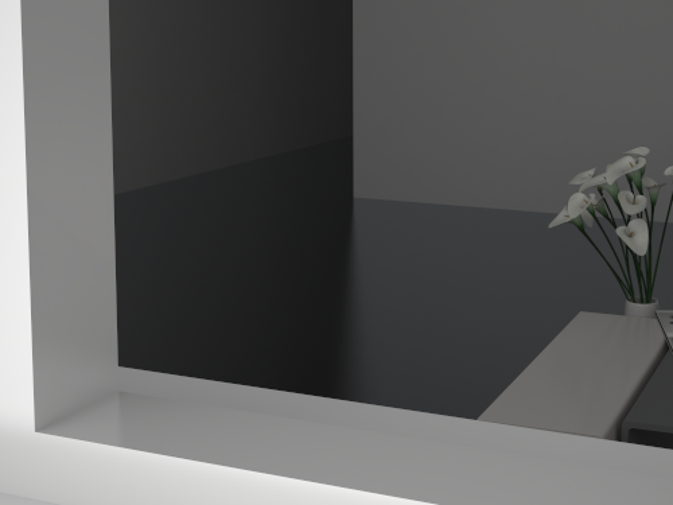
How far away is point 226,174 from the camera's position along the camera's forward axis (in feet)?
27.3

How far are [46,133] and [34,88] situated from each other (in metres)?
0.04

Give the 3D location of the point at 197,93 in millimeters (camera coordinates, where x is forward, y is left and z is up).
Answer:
(8232, 953, 1095)

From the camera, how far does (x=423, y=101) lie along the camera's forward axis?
702 cm

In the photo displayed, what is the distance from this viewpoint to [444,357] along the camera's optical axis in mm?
4248

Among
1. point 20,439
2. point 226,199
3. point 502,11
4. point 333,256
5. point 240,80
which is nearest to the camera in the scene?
point 20,439

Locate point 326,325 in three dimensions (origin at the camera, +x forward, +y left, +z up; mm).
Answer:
(4680, 34, -275)

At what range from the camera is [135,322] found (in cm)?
478

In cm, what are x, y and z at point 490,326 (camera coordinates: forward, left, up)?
(460, -59, -28)

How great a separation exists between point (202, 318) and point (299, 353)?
0.62m

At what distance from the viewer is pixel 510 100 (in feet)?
22.2

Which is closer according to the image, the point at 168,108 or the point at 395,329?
the point at 395,329

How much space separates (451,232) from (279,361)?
2.26 metres

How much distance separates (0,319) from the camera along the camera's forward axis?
1062mm

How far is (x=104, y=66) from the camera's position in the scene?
109cm

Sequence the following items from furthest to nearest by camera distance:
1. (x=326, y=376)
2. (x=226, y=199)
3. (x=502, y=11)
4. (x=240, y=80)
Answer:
(x=240, y=80) > (x=226, y=199) > (x=502, y=11) > (x=326, y=376)

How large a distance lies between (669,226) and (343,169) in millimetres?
2809

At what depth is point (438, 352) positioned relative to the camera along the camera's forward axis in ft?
14.1

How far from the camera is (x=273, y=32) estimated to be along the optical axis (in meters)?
9.01

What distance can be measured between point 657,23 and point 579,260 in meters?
1.55

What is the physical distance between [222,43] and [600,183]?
208 inches

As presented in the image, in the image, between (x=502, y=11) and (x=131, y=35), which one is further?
(x=131, y=35)

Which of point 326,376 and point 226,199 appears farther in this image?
point 226,199
